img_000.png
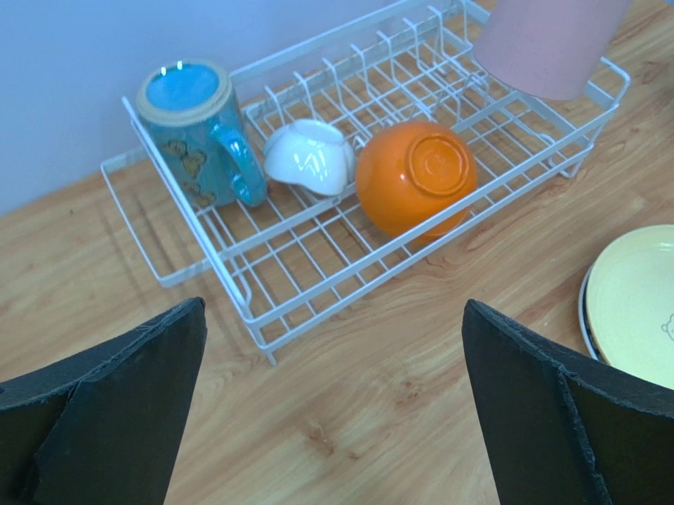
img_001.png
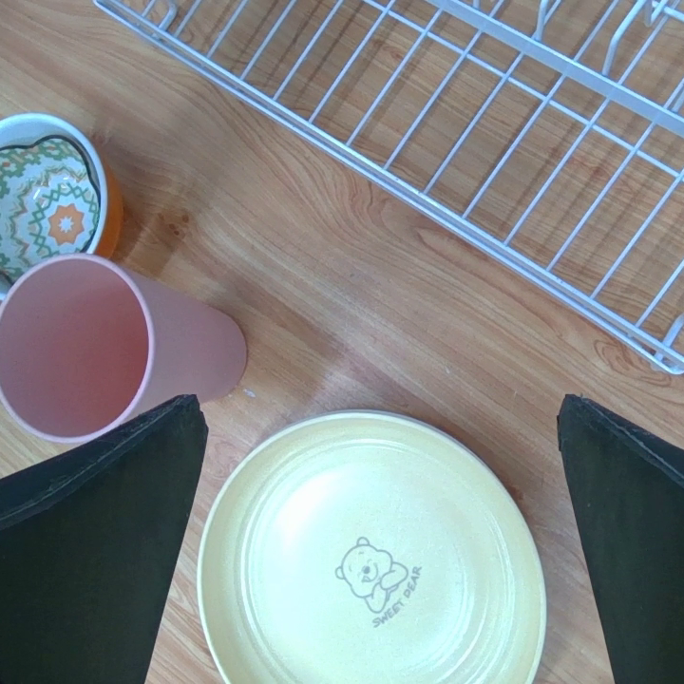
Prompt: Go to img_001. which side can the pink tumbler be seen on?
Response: Left.

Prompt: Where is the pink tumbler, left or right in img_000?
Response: Right.

